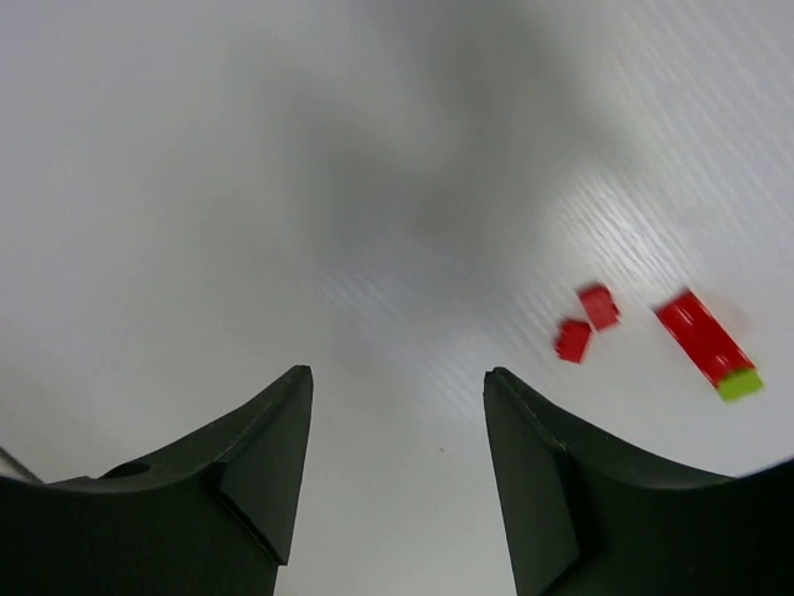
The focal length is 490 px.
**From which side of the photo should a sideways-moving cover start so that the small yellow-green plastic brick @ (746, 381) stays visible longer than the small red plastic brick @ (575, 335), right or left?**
left

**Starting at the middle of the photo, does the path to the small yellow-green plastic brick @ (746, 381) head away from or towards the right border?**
towards

